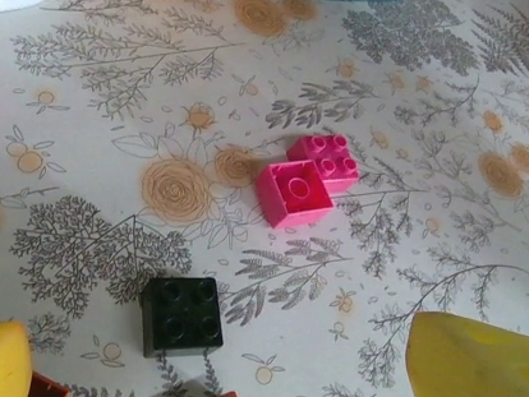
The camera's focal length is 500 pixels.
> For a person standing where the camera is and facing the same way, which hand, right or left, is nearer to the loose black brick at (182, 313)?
left
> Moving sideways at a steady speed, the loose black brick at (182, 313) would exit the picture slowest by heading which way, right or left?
right
